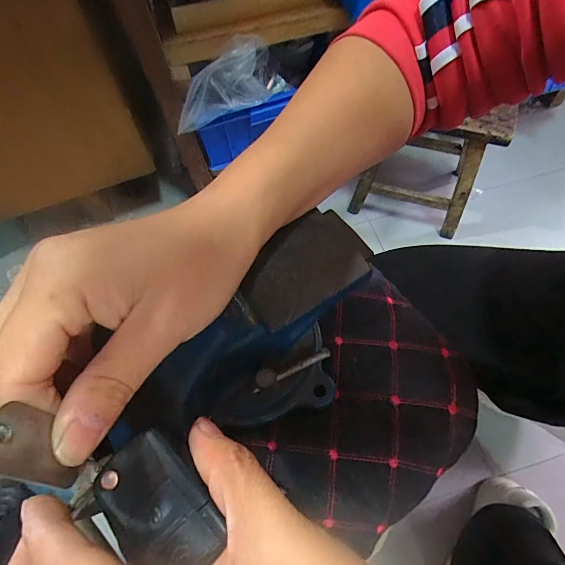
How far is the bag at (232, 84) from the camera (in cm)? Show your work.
Edges: (177, 131), (283, 79)
Physical span ≈ 23.0 cm
Span in the image = √((283 − 177)² + (131 − 79)²) = 118 px
Focal length ≈ 360 px
Depth = focal length × physical span / span in the image = 360 × 23.0 / 118 = 70.2 cm
